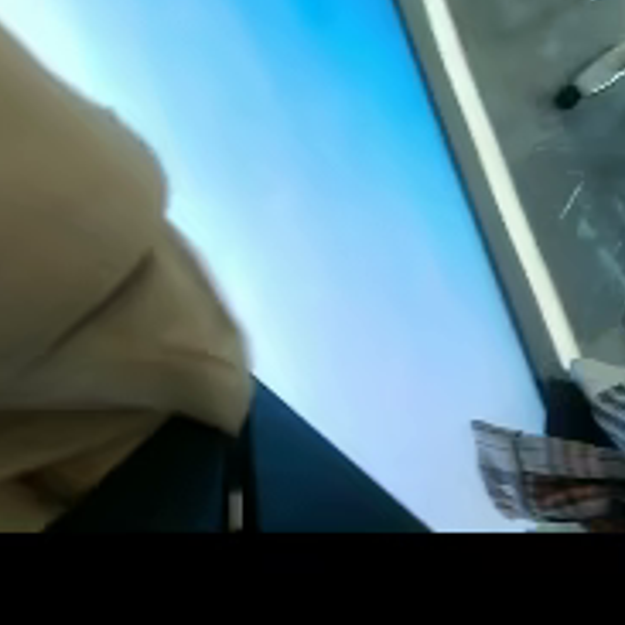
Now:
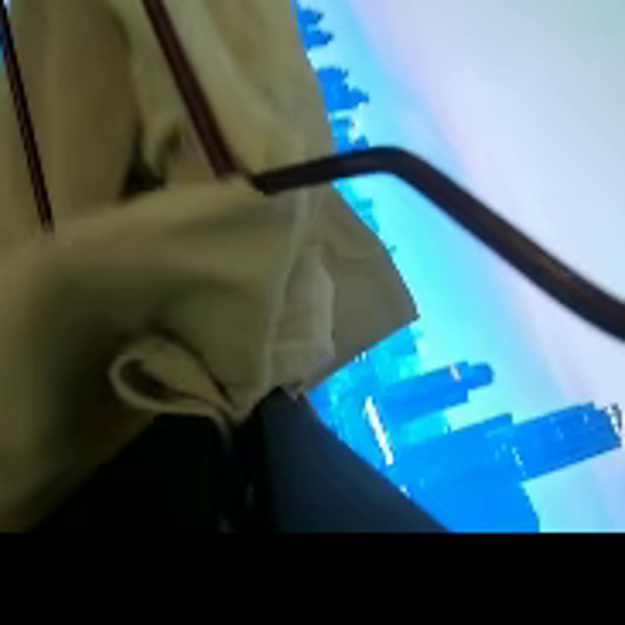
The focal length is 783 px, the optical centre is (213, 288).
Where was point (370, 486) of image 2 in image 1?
on the gripper
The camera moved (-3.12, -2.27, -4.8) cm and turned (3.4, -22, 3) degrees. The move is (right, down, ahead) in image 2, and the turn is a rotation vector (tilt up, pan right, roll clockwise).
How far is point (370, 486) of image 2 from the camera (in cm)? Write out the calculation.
In image 1: it moves with the camera, so can't triangulate
Depth by eye ≈ 13.4 cm
